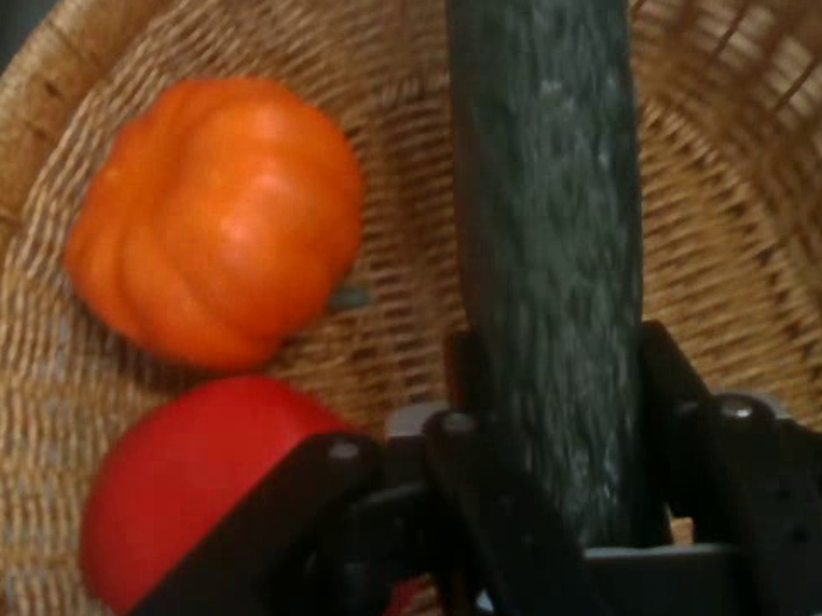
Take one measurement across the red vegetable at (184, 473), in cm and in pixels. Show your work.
Actual size ≈ 5.9 cm
Opposite edges: (82, 558), (289, 387)
Apparent size = √((289 − 82)² + (558 − 387)²) = 268 px
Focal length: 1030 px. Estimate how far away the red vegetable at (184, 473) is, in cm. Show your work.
Distance = focal length × actual size ÷ apparent size = 1030 × 5.9 ÷ 268 = 22.7 cm
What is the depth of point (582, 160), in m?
0.159
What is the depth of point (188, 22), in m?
0.287
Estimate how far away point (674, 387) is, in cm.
14.8
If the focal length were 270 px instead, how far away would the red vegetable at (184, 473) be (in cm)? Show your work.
Distance = focal length × actual size ÷ apparent size = 270 × 5.9 ÷ 268 = 5.9 cm
